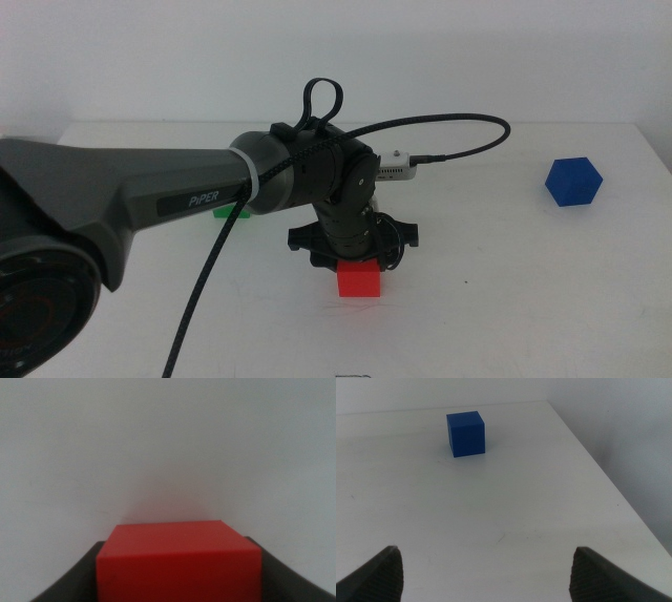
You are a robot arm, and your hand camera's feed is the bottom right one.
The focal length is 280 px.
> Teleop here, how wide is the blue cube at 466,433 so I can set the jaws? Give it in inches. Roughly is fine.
To fit around the blue cube at 466,433, the fingers should spread 2 inches.
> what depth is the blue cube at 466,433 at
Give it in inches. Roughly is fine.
The range from the camera to the blue cube at 466,433 is 17 inches.
